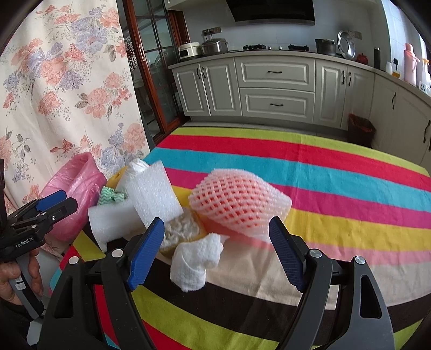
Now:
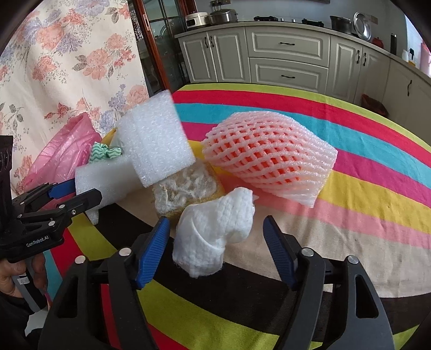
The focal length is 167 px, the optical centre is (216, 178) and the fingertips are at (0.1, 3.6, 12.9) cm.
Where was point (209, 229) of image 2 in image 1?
[192, 260]
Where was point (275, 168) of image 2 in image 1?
[239, 218]
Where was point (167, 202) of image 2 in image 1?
[165, 240]
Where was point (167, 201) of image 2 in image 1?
[165, 239]
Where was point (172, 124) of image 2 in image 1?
[165, 187]
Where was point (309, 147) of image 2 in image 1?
[265, 200]
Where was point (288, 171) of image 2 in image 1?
[248, 220]
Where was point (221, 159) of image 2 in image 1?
[203, 210]
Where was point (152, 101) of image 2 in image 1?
[150, 169]
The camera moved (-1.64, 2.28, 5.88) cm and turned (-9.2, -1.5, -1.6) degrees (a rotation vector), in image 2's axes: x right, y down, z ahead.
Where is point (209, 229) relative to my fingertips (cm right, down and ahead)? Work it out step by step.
Match in image 1: (192, 260)
Lens distortion: too large to triangulate
Estimated depth ≈ 9.6 cm
Right of the camera ≈ -0.4 cm
Down from the camera ≈ 3.1 cm
Offset = (right, down, depth) − fingertips = (-0.4, 3.1, 9.6) − (0.1, 3.6, 12.9) = (-0.5, -0.5, -3.3) cm
Between the fingers? maybe
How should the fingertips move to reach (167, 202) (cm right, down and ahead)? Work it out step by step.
Match in image 1: (165, 240)
Lens distortion: small
Without the rotation = (165, 240) rotated by (9.2, 1.5, 1.6) degrees = (171, 209)
Disparity in y = 209 − 202 = 7 px, too small to triangulate
Estimated depth ≈ 13.9 cm
Right of the camera ≈ -4.3 cm
Down from the camera ≈ 2.1 cm
Offset = (right, down, depth) − fingertips = (-4.3, 2.1, 13.9) − (0.1, 3.6, 12.9) = (-4.4, -1.5, 1.0) cm
Between the fingers? maybe
